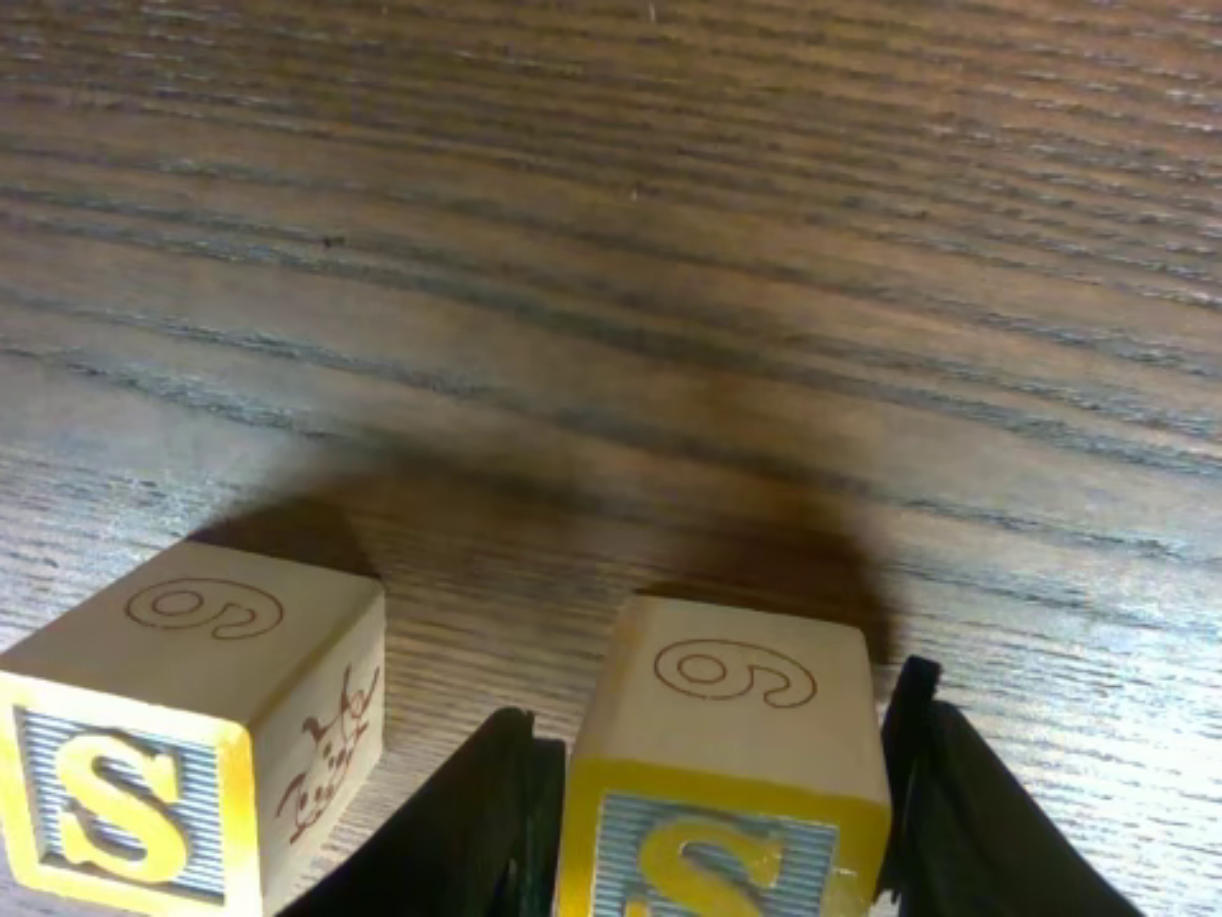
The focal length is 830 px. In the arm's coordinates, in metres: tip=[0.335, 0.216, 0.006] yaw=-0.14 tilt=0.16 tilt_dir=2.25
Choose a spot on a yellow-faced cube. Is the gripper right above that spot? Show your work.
Yellow-faced cube: at (182, 711)
Going straight down, the gripper lands at: (668, 758)
Error right in the image ≈ -0.047 m
Error up in the image ≈ 0.013 m
Image right, in the arm's axes = (cos(yaw), sin(yaw)) = (cos(-0.14), sin(-0.14)) = (0.990, -0.140)
Image up, in the arm's axes = (-sin(yaw), cos(yaw)) = (0.140, 0.990)
Move = error right × image right + error up × image up = -0.047 × (0.990, -0.140) + 0.013 × (0.140, 0.990) = (-0.045, 0.019) m
New position = tip + move = (0.335, 0.216) + (-0.045, 0.019) = (0.290, 0.235) m
Length of the move = √((-0.045)² + 0.019²) = 0.049 m
Lined up (within 0.02 m)? 0.049 ≥ 0.02, so no
